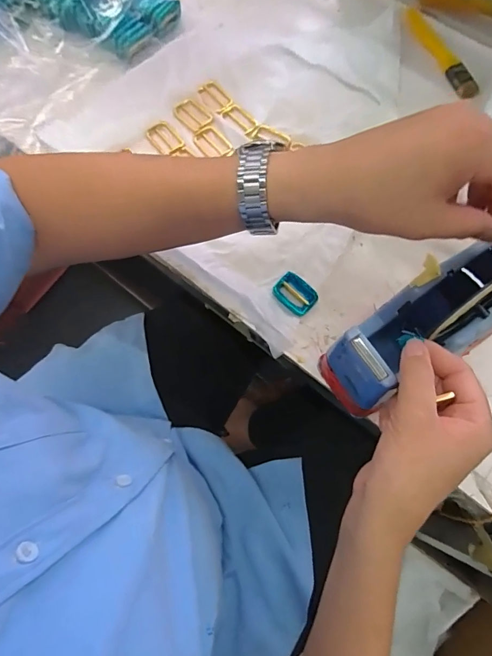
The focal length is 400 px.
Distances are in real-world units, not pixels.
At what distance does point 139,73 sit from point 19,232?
0.940 feet

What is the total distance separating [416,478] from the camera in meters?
0.249

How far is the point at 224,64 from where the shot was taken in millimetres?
531

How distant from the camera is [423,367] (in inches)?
10.82

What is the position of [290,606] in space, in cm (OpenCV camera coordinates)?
(4.4, 27.4, 36.6)

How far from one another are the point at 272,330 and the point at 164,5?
43.9 centimetres

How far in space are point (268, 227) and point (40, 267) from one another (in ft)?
0.644

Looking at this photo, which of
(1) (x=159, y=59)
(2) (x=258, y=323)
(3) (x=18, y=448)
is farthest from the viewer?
(1) (x=159, y=59)

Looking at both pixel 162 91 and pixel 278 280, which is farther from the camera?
pixel 162 91

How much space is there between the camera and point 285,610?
364 mm

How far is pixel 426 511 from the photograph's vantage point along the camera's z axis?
24.9 centimetres

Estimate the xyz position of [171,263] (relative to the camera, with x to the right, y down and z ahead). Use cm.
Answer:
(-7.7, -6.6, 44.8)

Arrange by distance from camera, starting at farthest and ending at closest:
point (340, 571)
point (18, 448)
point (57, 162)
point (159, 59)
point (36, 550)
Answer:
point (159, 59) → point (57, 162) → point (340, 571) → point (18, 448) → point (36, 550)

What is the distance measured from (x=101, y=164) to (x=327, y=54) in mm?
366

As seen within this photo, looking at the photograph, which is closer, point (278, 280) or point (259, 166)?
point (259, 166)

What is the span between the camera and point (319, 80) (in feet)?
1.656

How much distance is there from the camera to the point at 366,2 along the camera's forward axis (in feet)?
1.825

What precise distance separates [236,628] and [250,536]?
8.3 cm

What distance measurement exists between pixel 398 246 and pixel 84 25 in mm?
468

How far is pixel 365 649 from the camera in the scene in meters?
0.250

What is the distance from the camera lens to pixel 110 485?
0.284m

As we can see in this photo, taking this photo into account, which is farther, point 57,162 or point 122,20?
point 122,20

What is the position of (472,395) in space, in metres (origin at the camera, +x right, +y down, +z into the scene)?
(0.162, 0.049, 0.271)
